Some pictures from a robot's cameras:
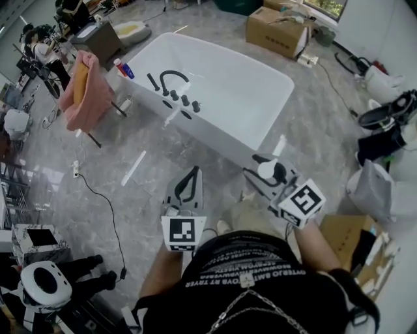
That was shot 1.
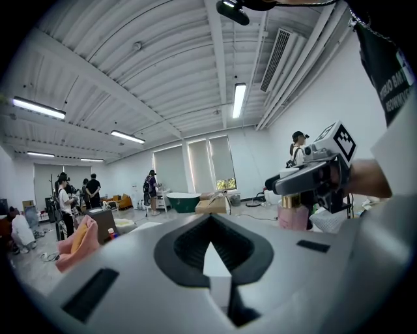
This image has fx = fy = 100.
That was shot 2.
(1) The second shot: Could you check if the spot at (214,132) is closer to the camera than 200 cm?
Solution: Nope.
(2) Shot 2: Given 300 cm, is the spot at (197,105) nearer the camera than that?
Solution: Yep.
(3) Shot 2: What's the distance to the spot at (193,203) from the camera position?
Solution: I'd say 308 cm.
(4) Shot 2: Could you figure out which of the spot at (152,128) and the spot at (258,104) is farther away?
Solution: The spot at (152,128) is more distant.
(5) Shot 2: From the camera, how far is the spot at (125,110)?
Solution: I'd estimate 168 cm.
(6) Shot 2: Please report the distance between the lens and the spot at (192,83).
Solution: That's 151 cm.
